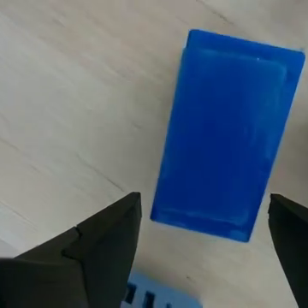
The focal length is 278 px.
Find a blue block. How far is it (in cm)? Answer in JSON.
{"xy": [231, 133], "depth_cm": 8.4}
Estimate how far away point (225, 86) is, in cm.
8.1
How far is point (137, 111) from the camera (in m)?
0.116
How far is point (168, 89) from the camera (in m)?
0.113
